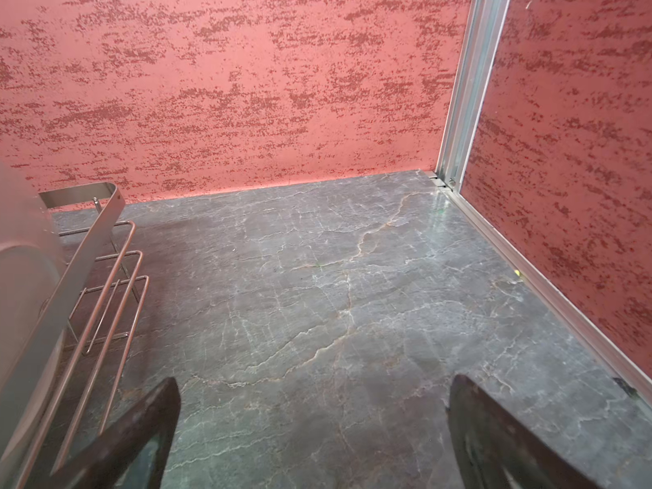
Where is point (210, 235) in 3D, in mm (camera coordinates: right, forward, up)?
(-152, 349, 11)

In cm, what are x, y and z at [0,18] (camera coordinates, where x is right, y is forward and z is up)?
(-38.0, 29.0, 24.7)

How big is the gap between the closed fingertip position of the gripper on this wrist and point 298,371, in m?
0.128

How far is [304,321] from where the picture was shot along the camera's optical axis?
0.248 metres

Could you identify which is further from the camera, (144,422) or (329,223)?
(329,223)

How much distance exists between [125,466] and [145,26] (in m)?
0.428

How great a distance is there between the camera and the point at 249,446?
0.586ft

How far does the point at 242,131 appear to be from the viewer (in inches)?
16.10

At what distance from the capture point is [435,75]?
41.2 centimetres

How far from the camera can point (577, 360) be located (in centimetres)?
21.8

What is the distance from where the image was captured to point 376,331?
240 millimetres

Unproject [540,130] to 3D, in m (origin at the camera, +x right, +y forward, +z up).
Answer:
(0.245, 0.329, 0.124)

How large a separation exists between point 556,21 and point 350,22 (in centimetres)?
22.2

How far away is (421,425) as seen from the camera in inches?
7.38

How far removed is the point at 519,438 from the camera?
7.0cm

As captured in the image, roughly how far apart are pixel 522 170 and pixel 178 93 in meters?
0.466

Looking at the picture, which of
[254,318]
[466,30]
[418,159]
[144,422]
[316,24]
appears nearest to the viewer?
[144,422]

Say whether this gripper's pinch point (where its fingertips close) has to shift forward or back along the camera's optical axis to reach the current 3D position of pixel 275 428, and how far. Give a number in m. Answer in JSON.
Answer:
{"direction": "forward", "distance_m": 0.091}

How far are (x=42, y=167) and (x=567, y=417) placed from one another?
66.4 cm

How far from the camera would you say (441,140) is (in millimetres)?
476

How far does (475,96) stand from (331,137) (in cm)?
21.6

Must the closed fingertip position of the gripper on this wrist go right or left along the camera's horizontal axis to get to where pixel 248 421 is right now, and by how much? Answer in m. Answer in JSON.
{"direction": "left", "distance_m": 0.047}

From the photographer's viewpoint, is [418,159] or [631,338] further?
[418,159]

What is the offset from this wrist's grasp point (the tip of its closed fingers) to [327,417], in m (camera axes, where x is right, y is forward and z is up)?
(0.008, 0.096, -0.063)

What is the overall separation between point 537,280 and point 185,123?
0.507 meters

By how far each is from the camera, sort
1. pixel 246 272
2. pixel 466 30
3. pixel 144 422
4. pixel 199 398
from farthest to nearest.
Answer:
pixel 466 30 > pixel 246 272 > pixel 199 398 > pixel 144 422

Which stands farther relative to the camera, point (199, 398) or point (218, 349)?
point (218, 349)
